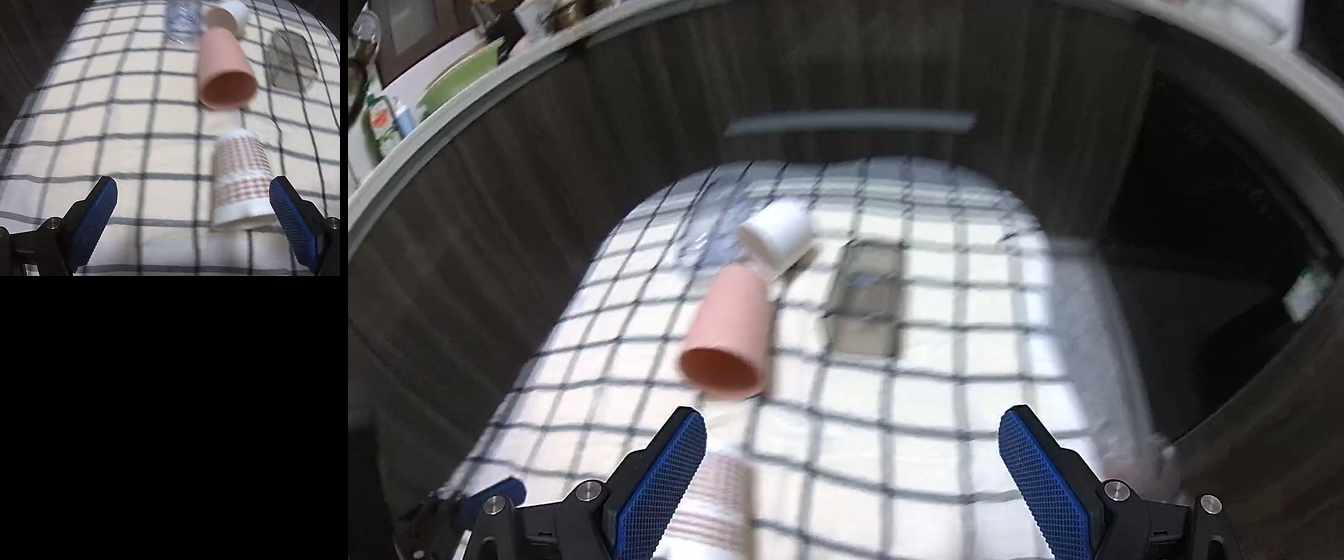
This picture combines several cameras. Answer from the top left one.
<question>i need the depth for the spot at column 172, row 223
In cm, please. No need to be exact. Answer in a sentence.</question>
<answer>Seen from the camera, the spot at column 172, row 223 lies at a depth of 22cm.</answer>
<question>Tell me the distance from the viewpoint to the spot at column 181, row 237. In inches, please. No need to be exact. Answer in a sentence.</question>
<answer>In this image, the depth of the spot at column 181, row 237 is roughly 9in.</answer>
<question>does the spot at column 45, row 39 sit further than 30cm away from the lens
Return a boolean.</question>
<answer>true</answer>
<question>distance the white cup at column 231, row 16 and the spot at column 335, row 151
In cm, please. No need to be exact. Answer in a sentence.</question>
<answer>The distance from the white cup at column 231, row 16 to the spot at column 335, row 151 is 26cm.</answer>
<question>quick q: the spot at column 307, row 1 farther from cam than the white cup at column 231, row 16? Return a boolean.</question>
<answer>true</answer>
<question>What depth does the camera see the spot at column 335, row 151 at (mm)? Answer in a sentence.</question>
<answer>Relative to the camera, the spot at column 335, row 151 sits at a depth of 254mm.</answer>
